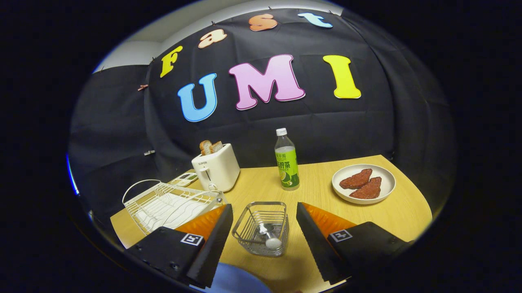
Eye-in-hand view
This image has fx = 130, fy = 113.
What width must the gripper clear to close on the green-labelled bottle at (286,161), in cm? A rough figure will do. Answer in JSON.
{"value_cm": 6}
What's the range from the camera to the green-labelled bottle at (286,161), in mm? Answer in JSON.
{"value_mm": 359}
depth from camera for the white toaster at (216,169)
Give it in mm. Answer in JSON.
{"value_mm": 422}
